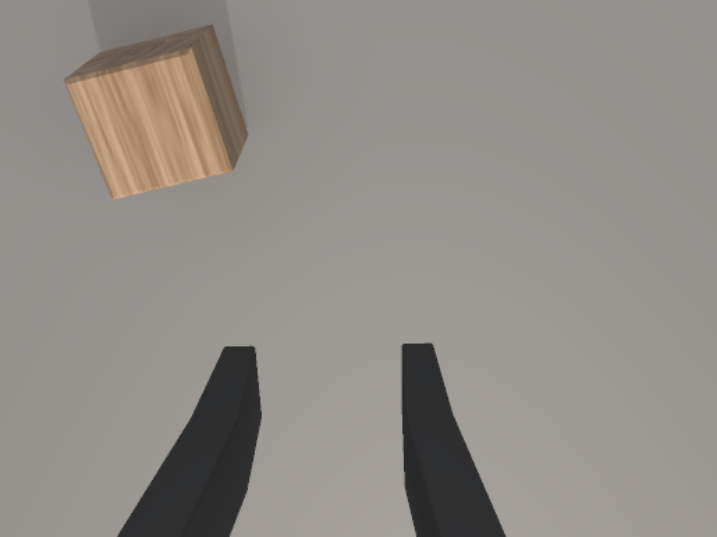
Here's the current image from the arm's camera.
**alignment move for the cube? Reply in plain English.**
The sideways and vertical offset from the gripper's axis to the cube is 4.2 cm left and 2.7 cm up.

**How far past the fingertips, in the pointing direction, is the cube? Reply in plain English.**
In the pointing direction, the distance still to close between the jaws and the cube is 6.6 cm.

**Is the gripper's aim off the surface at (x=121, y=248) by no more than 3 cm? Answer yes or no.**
No

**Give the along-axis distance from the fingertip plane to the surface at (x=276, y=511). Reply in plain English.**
In the pointing direction, the distance still to close between the jaws and the surface at (x=276, y=511) is 9.0 cm.

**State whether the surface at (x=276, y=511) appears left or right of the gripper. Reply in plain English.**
To center on the surface at (x=276, y=511), the arm must translate left.

